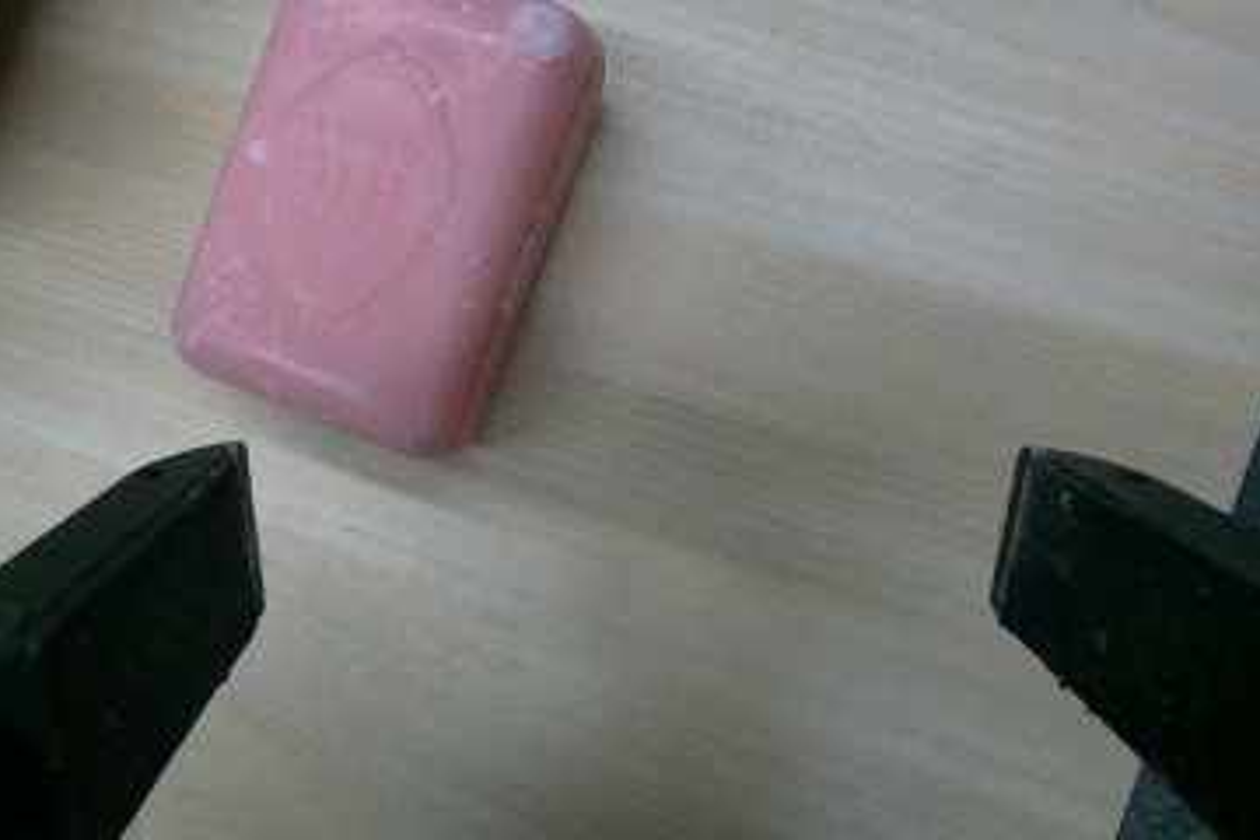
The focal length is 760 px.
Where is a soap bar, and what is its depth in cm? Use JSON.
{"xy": [418, 113], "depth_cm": 12.2}
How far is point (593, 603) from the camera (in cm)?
14.6
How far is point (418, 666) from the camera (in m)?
0.152
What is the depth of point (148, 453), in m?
0.161
